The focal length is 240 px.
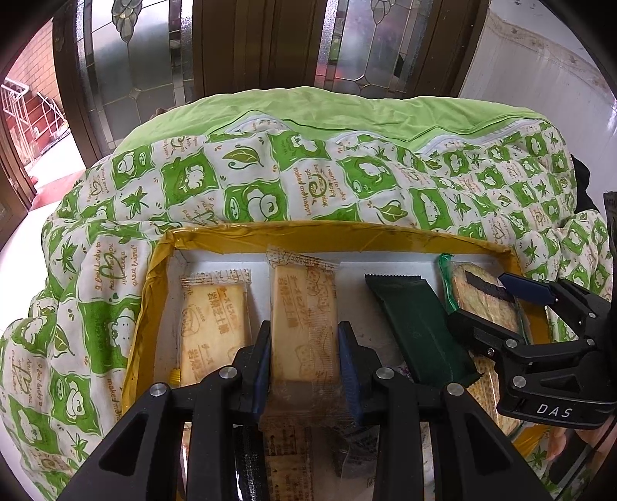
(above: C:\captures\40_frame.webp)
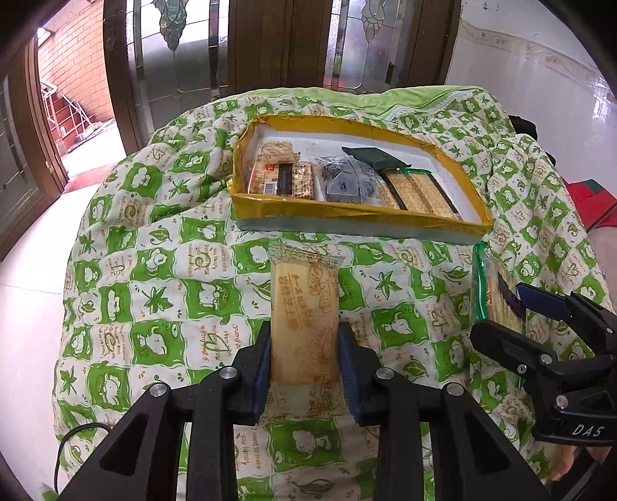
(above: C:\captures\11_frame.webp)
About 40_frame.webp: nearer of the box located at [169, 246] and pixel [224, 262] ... box located at [169, 246]
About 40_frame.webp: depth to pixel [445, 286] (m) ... 0.151
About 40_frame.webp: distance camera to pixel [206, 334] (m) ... 0.113
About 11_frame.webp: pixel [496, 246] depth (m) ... 0.243
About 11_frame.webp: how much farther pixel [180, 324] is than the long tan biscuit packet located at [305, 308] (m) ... 0.037
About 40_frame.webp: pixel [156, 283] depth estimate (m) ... 0.107
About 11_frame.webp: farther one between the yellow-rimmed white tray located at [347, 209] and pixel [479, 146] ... pixel [479, 146]
